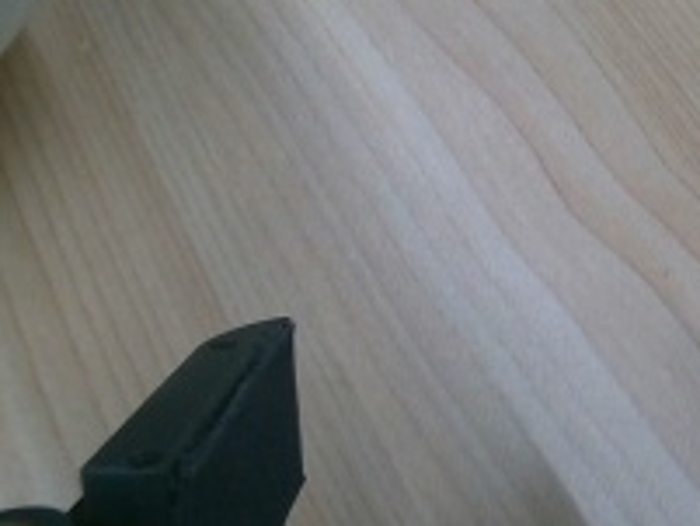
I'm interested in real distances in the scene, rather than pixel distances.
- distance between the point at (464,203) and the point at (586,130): 1.4in.
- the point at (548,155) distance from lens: 6.1in.
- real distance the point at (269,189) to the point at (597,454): 3.0in.
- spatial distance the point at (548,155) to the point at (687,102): 1.6in.
